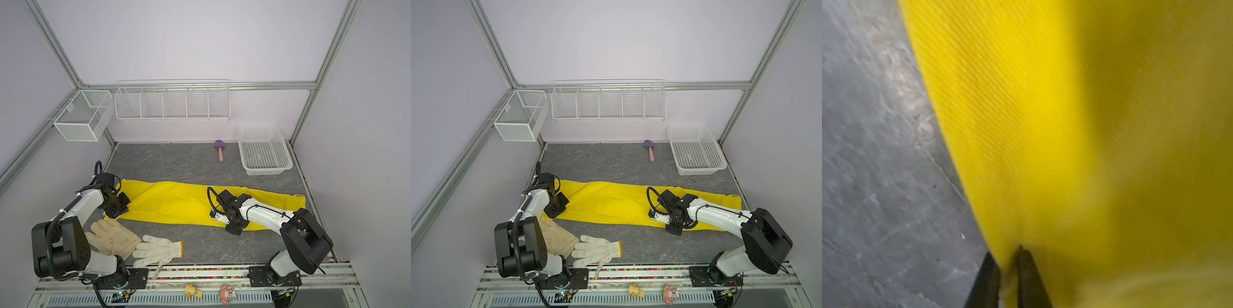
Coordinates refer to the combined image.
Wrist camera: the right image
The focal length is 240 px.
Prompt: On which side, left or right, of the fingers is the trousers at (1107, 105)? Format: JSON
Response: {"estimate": "right"}

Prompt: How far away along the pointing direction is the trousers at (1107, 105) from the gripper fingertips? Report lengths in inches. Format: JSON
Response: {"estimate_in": 0.5}

